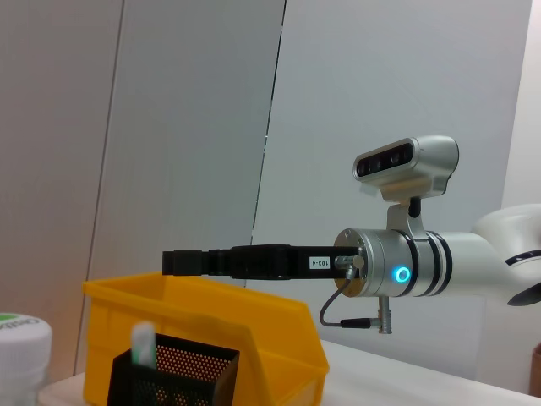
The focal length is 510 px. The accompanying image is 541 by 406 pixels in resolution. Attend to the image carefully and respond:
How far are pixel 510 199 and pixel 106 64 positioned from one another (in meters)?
2.69

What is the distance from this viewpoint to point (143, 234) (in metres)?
0.67

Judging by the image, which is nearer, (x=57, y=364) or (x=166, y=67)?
(x=57, y=364)

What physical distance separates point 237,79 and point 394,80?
26.7 cm

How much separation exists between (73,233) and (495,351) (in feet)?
9.25

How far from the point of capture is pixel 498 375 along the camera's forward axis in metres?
2.83

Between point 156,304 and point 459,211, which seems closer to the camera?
point 156,304

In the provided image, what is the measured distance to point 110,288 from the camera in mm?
528

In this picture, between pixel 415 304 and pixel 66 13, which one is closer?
pixel 66 13

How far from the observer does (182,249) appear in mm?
757

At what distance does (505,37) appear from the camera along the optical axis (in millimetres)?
819

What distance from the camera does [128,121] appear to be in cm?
60.9

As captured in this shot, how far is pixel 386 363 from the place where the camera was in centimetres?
79.8

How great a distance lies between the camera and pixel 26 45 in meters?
0.47

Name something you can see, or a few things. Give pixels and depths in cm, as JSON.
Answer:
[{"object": "holder", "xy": [173, 379], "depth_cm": 33.5}, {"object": "glue stick", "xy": [142, 342], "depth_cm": 35.8}]

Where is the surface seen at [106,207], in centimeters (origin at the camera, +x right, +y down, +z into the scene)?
(-18.2, 0.3, 59.6)

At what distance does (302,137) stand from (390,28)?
23.6 centimetres

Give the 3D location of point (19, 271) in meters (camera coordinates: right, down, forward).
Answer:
(-0.237, 0.064, 0.501)
